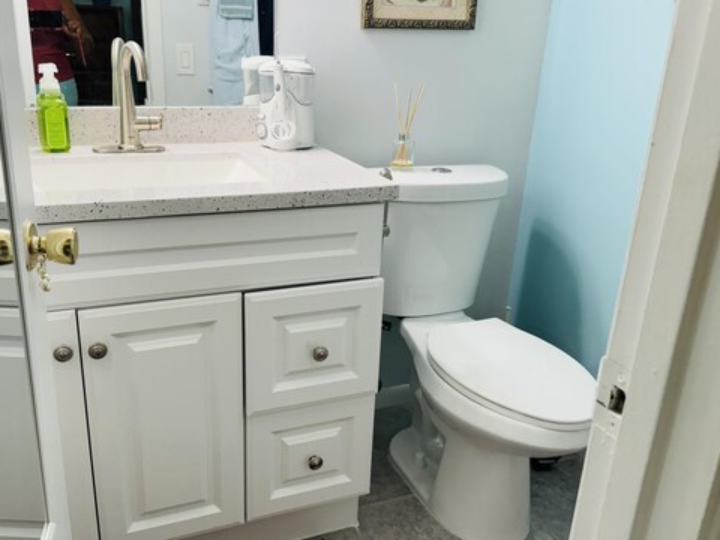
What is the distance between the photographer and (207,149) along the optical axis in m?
1.60

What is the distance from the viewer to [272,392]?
136cm

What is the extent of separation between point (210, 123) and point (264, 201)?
553mm

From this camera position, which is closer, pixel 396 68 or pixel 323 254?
pixel 323 254

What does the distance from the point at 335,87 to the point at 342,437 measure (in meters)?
0.92

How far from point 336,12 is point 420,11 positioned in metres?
0.24

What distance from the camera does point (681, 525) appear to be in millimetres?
465

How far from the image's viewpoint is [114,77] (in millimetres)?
1515

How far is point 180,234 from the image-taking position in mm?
1178

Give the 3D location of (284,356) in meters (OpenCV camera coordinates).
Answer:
(-0.16, 0.18, 1.35)

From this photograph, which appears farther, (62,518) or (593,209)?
(593,209)

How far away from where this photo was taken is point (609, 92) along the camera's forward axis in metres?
1.72

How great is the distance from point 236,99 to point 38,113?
1.57 feet

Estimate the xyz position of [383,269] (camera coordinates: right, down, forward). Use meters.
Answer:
(0.06, 0.00, 1.71)

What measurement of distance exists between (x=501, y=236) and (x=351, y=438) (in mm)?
924

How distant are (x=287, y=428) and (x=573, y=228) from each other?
1006mm

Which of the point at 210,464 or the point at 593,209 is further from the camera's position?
the point at 593,209

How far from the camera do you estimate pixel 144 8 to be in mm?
1556

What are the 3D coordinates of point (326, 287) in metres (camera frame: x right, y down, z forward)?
(-0.07, 0.04, 1.34)

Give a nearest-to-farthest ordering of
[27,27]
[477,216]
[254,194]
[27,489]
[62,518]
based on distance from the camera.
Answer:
[27,489] → [62,518] → [254,194] → [27,27] → [477,216]

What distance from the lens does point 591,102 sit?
1.79m

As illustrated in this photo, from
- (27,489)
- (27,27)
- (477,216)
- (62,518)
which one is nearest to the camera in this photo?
(27,489)

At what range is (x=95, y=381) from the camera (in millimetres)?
1200
